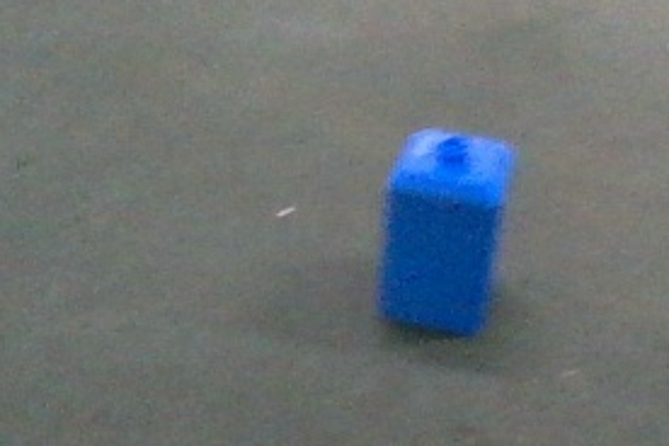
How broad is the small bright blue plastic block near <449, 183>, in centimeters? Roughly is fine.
My estimate is 5 cm.
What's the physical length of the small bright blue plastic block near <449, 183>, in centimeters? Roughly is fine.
Approximately 8 cm.
